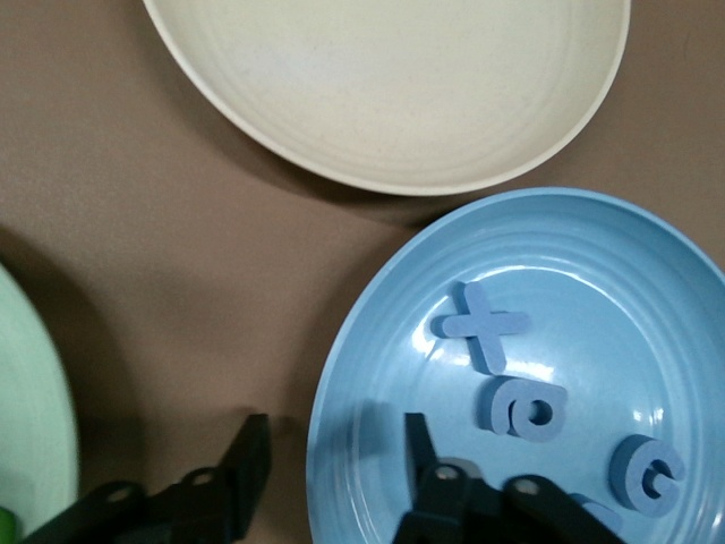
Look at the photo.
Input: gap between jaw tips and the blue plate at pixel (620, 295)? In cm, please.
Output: around 14.1cm
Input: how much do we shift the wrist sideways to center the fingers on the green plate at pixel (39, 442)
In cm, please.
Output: 9.2cm left
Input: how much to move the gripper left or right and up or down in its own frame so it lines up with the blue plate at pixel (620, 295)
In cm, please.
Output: 12.8cm right; 4.6cm up
